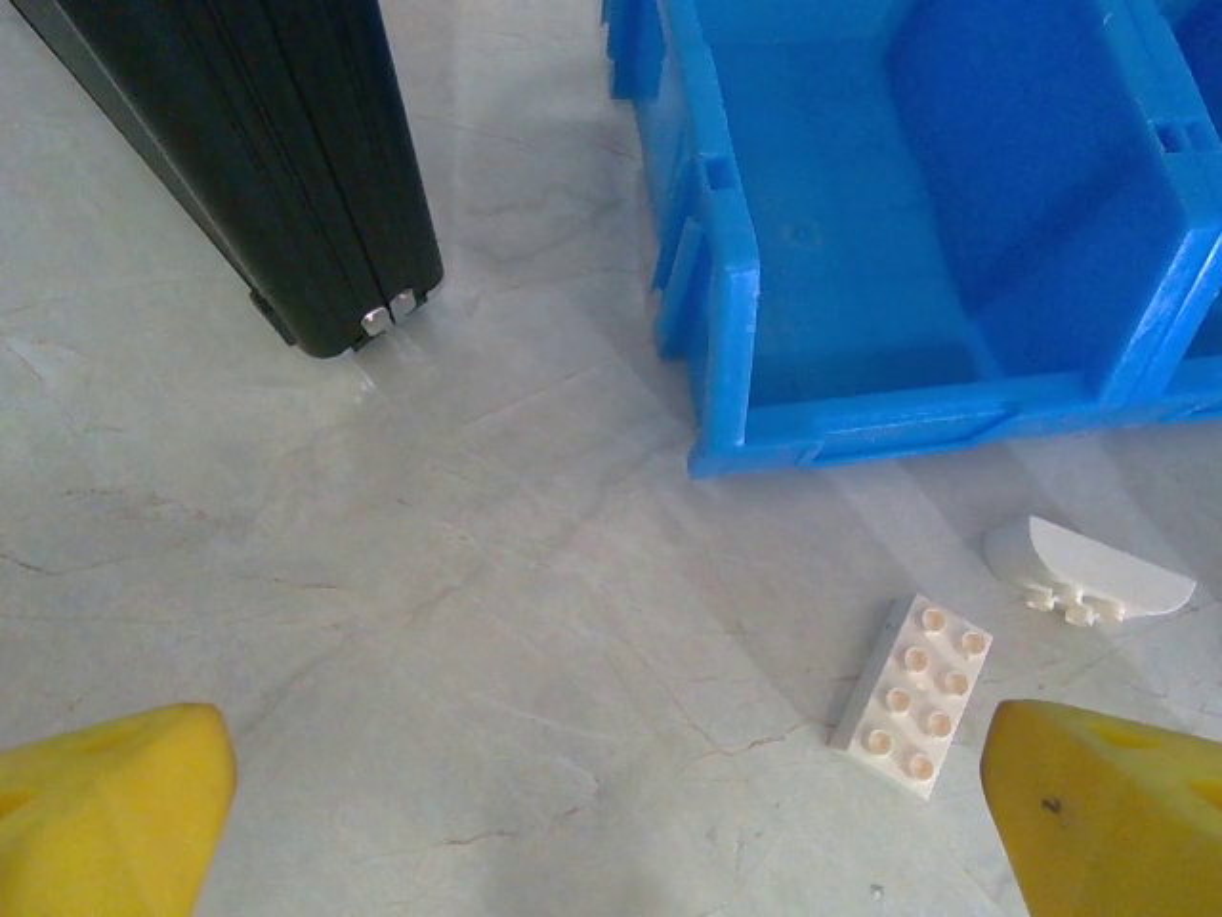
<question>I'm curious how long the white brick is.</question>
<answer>Around 6 centimeters.</answer>
